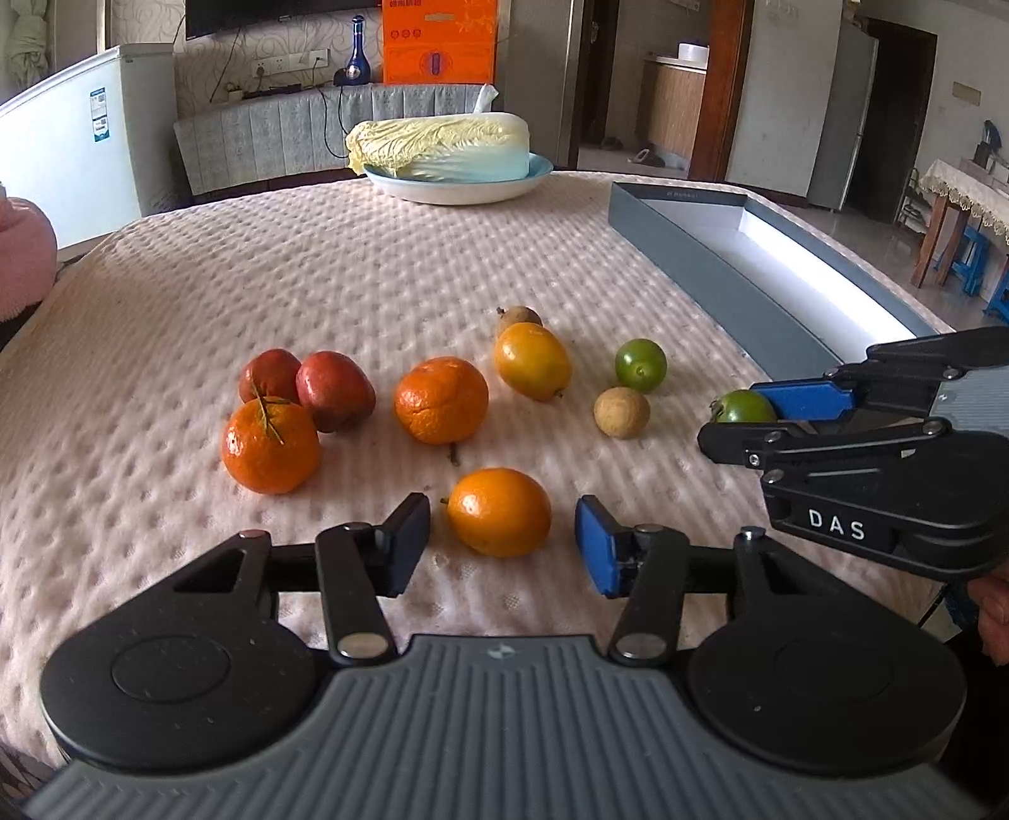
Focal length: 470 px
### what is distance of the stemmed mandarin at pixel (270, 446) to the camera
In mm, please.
156 mm

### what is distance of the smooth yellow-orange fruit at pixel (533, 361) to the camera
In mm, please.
210 mm

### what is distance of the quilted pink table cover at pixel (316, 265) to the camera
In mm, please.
326 mm

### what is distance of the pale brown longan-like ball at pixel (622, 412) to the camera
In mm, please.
197 mm

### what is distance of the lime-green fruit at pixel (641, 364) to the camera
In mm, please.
221 mm

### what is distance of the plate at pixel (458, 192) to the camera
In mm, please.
409 mm

